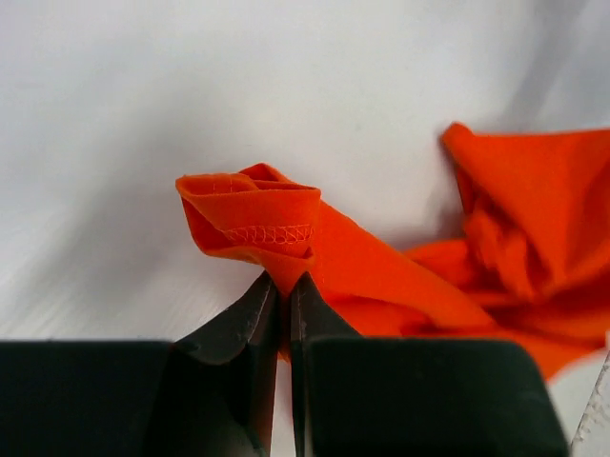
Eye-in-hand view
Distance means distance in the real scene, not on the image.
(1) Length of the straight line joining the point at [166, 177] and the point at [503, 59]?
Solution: 0.319m
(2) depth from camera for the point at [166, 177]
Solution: 0.214m
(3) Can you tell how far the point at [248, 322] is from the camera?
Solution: 0.092m
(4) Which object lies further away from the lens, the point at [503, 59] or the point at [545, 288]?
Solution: the point at [503, 59]
